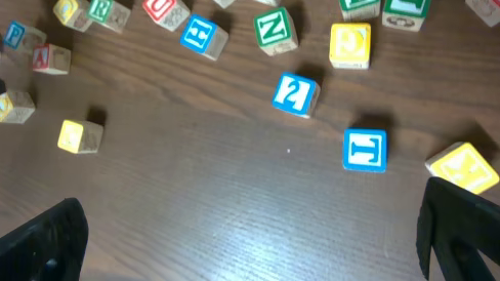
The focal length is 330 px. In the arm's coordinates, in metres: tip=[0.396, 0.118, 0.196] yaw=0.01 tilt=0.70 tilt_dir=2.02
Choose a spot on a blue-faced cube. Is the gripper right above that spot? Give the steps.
Blue-faced cube: at (365, 142)
Where the gripper would land: (325, 179)
Offset right in the image: about 0.033 m
Offset up in the image: about 0.029 m
Image right, in the arm's axes = (cos(yaw), sin(yaw)) = (cos(0.01), sin(0.01)) = (1.000, 0.010)
Image up, in the arm's axes = (-sin(yaw), cos(yaw)) = (-0.010, 1.000)
Move = offset right * image right + offset up * image up = 0.033 * (1.000, 0.010) + 0.029 * (-0.010, 1.000) = (0.033, 0.029) m
Goal = tip + move = (0.396, 0.118) + (0.033, 0.029) = (0.429, 0.147) m
Length of the move = sqrt(0.033^2 + 0.029^2) = 0.044 m
Lined up (within 0.02 m)? 0.044 >= 0.02, so no
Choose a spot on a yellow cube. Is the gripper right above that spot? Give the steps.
Yellow cube: at (349, 34)
Where the gripper would land: (325, 179)
Offset right in the image: about 0.027 m
Offset up in the image: about 0.113 m
Image right, in the arm's axes = (cos(yaw), sin(yaw)) = (cos(0.01), sin(0.01)) = (1.000, 0.010)
Image up, in the arm's axes = (-sin(yaw), cos(yaw)) = (-0.010, 1.000)
Move = offset right * image right + offset up * image up = 0.027 * (1.000, 0.010) + 0.113 * (-0.010, 1.000) = (0.026, 0.113) m
Goal = tip + move = (0.396, 0.118) + (0.026, 0.113) = (0.422, 0.231) m
Length of the move = sqrt(0.026^2 + 0.113^2) = 0.116 m
Lined up (within 0.02 m)? 0.116 >= 0.02, so no
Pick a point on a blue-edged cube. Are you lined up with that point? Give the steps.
Blue-edged cube: at (203, 38)
Where the gripper would land: (325, 179)
Offset right in the image: about -0.102 m
Offset up in the image: about 0.126 m
Image right, in the arm's axes = (cos(yaw), sin(yaw)) = (cos(0.01), sin(0.01)) = (1.000, 0.010)
Image up, in the arm's axes = (-sin(yaw), cos(yaw)) = (-0.010, 1.000)
Move = offset right * image right + offset up * image up = -0.102 * (1.000, 0.010) + 0.126 * (-0.010, 1.000) = (-0.103, 0.125) m
Goal = tip + move = (0.396, 0.118) + (-0.103, 0.125) = (0.293, 0.243) m
Length of the move = sqrt((-0.103)^2 + 0.125^2) = 0.162 m
Lined up (within 0.02 m)? 0.162 >= 0.02, so no
